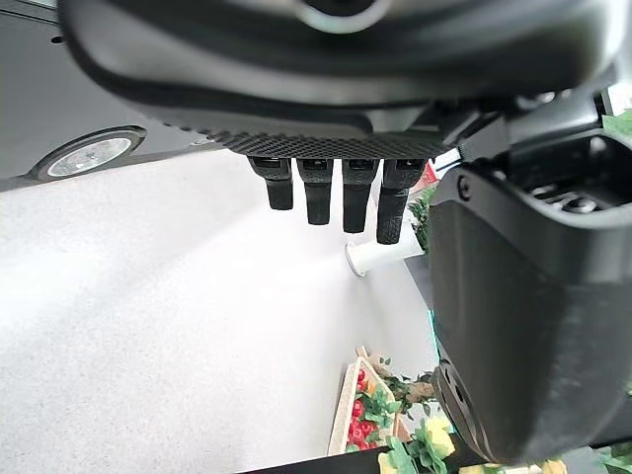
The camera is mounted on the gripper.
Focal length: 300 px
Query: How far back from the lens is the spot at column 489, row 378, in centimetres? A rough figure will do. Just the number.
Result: 8
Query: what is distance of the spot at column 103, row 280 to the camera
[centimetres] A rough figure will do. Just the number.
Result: 61
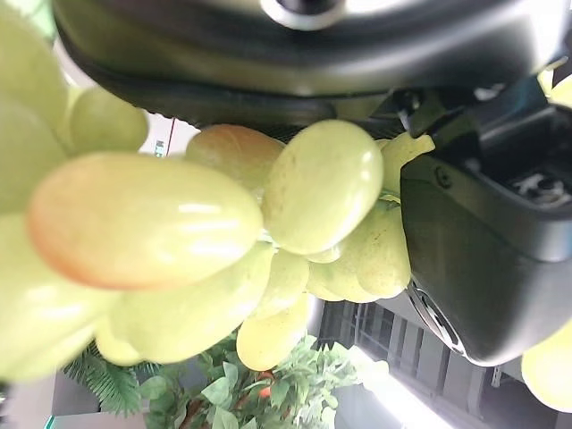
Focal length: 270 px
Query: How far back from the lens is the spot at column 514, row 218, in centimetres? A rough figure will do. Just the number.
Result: 5
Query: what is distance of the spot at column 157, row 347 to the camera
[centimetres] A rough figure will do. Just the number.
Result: 6
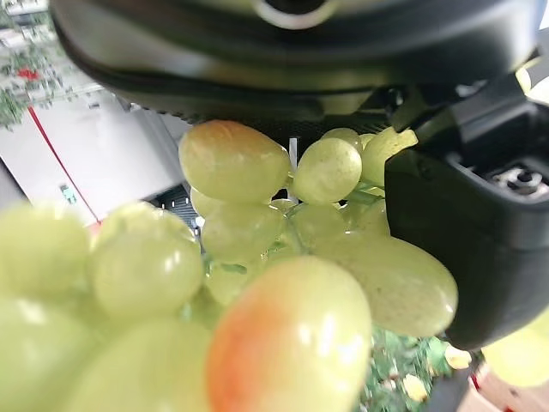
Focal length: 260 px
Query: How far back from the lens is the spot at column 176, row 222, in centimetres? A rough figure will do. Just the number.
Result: 7
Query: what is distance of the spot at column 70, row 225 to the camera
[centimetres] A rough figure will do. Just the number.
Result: 6
